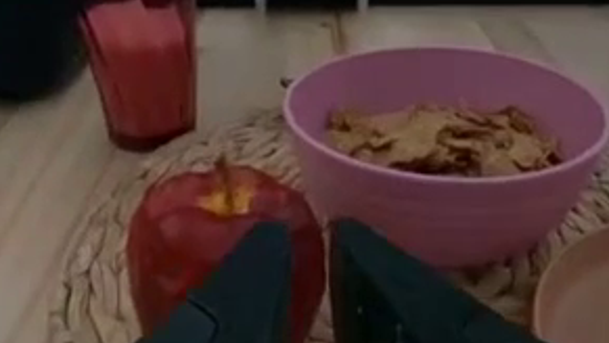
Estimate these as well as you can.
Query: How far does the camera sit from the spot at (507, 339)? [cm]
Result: Roughly 6.9 cm.
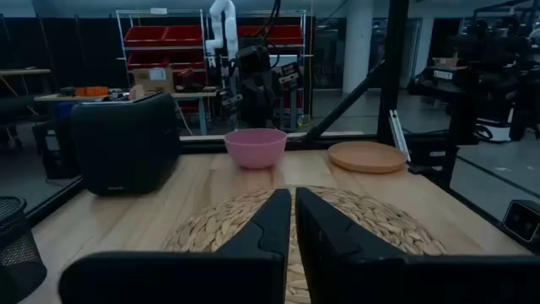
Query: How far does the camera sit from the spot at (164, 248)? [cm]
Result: Roughly 36.8 cm.
